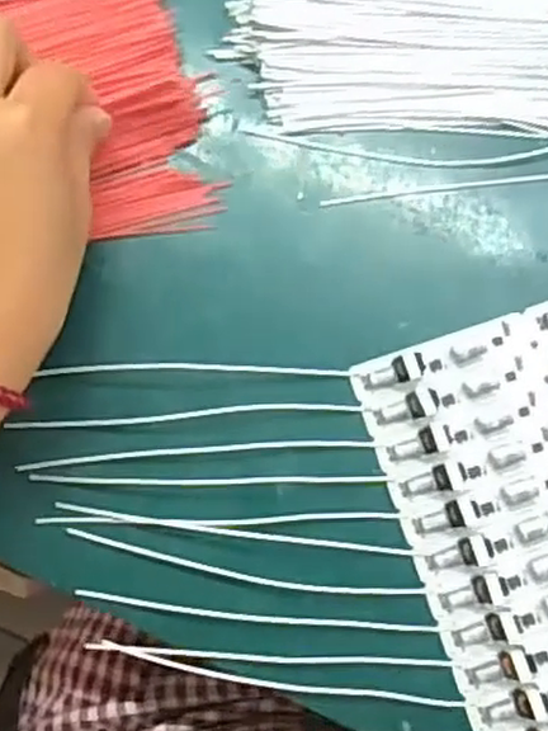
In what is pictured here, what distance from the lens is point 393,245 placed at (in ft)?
1.20

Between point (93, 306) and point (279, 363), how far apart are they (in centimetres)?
8.0

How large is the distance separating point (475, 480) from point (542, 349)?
2.36 inches

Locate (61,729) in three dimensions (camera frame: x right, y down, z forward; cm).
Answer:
(-10.5, 18.0, 43.2)

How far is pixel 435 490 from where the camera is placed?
347mm

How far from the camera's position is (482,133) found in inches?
14.63

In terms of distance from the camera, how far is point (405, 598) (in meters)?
0.34

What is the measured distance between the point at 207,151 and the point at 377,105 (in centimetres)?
7.4

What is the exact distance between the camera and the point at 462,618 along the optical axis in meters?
0.34

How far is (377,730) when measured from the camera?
1.106 feet

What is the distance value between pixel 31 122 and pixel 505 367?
204 mm

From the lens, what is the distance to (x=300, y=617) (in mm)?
345

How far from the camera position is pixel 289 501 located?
34.9cm

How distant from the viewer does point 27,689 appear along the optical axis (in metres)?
0.46

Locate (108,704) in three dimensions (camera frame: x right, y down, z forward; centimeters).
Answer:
(-8.1, 16.6, 42.7)

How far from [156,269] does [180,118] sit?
63 mm

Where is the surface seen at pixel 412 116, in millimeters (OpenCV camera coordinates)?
(58, -105, 371)

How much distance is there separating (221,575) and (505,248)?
176mm
